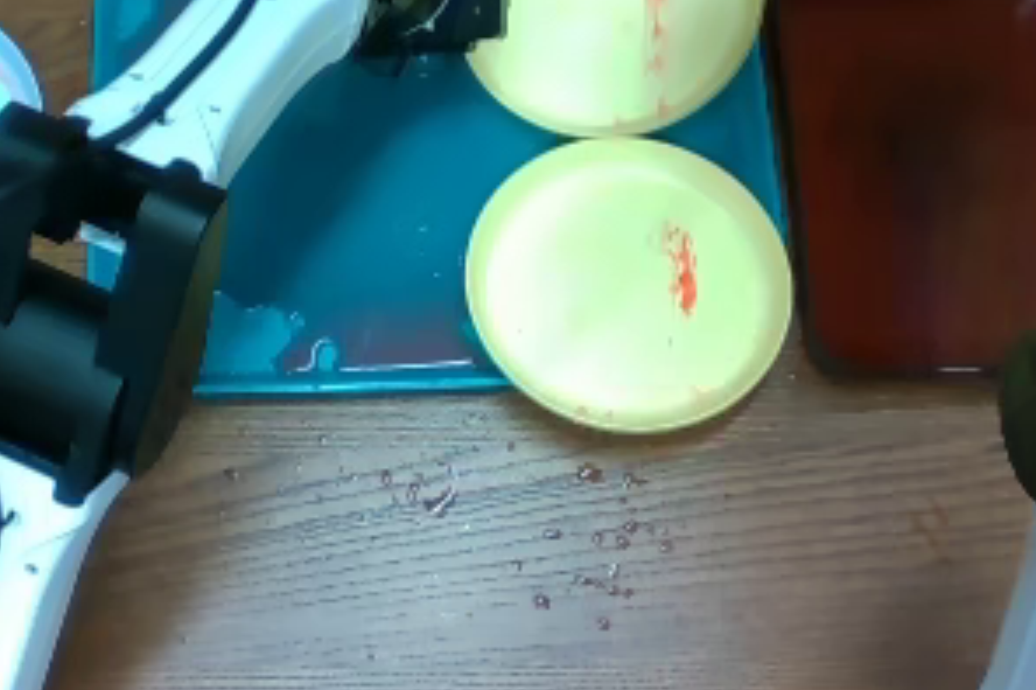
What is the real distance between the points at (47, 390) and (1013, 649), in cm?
39.3
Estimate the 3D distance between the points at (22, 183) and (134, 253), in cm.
4.8
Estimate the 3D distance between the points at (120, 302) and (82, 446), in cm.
6.0
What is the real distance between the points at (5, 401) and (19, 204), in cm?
7.8
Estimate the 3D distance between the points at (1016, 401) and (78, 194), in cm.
34.8
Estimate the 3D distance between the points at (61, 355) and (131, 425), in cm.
3.7
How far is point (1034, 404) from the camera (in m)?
0.548
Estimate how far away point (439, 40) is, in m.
0.889
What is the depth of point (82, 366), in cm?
58.8
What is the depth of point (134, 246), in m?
0.566
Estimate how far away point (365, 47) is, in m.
0.905
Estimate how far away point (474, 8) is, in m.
0.883
